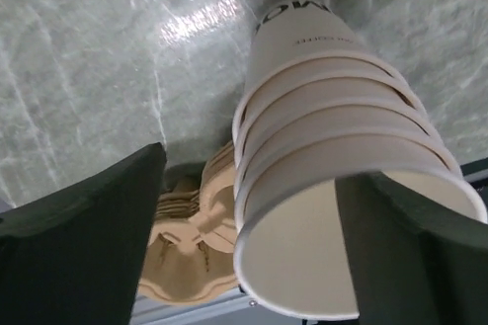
Q1. How far must I push the gripper forward so the fingertips line up with the top cup at (300, 31)?
A1. 7.6 cm

Q2. How far away from the fingertips is the paper cup at (289, 253)?
A2. 5.2 cm

Q3. State whether the top cup at (300, 31) appears left or right of the gripper.
A3. right

